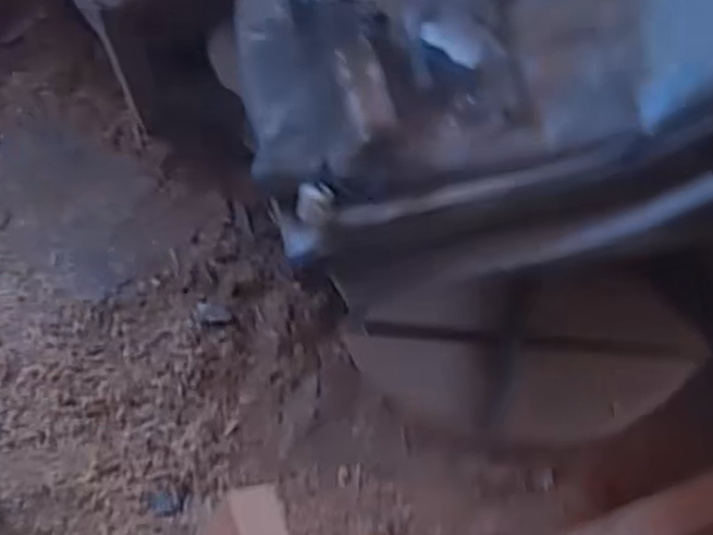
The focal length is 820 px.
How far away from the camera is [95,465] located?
4.084 feet

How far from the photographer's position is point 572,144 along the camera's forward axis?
3.181ft

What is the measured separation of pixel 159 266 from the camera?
4.526 feet

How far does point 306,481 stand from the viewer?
1246mm

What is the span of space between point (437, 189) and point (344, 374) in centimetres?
41.7

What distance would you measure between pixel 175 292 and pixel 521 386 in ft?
1.845

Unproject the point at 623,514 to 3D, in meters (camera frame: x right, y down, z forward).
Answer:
(0.380, 0.352, 1.131)

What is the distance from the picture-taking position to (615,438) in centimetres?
114.8

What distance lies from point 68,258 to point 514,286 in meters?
0.712

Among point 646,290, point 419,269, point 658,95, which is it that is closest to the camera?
point 658,95

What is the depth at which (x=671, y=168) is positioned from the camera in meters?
0.941

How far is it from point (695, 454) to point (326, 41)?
75.7 cm

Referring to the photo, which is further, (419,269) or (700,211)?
(419,269)

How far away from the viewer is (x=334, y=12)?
1065mm

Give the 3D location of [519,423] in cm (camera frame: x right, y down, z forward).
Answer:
(24.3, 23.0, 119.6)

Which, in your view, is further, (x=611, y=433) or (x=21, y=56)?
(x=21, y=56)

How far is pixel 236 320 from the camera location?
134.0cm

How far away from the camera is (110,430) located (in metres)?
1.264

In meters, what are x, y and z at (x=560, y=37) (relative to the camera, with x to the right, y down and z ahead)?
(0.263, -0.297, 1.024)

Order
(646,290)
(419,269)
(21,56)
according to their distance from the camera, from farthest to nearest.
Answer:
(21,56) > (419,269) > (646,290)

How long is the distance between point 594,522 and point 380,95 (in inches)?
26.10

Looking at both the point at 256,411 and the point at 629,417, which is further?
the point at 256,411

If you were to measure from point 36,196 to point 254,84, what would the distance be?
54.7cm
